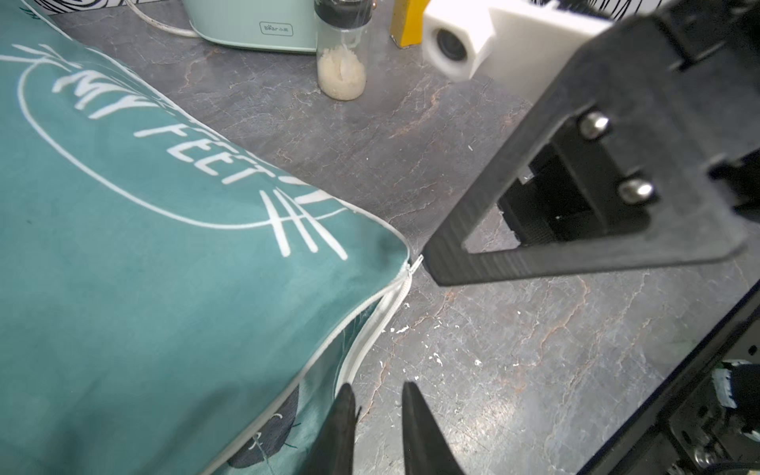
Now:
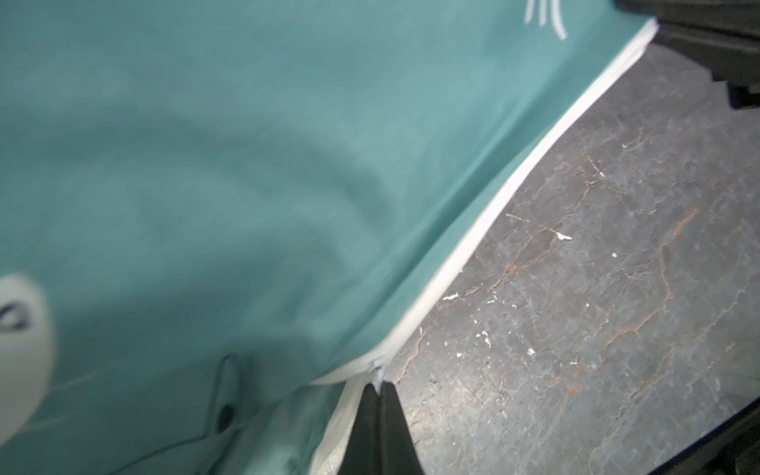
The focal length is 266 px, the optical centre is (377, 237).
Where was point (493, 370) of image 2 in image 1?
[448, 385]
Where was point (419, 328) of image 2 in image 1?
[379, 361]
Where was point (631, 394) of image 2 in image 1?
[570, 381]
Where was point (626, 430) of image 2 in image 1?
[572, 414]
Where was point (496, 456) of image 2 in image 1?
[462, 461]
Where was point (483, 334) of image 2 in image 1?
[435, 355]
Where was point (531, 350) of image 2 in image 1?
[477, 361]
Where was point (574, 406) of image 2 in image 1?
[523, 402]
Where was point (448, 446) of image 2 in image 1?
hidden
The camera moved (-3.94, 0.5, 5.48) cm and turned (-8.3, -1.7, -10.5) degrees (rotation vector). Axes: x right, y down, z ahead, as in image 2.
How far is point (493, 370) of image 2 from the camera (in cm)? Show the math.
Match in image 1: (448, 385)
Lens distortion: small, but non-square pixels can throw off triangulation
Estimated depth ≈ 21.0 cm
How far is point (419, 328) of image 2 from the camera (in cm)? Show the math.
Match in image 1: (379, 361)
Lens distortion: small
Without the rotation = (379, 361) rotated by (8.3, 1.7, 10.5) degrees = (369, 316)
Shift in x = 369 − 419 = -50 px
Pixels from centre = 369 − 377 = -8 px
Depth = (focal length × move right − pixels from centre × move ahead) / shift = (266 × (-3.94) − (-8) × 5.48) / (-50) = (-1048.04 − (-43.84)) / (-50) = -1004.2 / (-50) = 20.1 cm
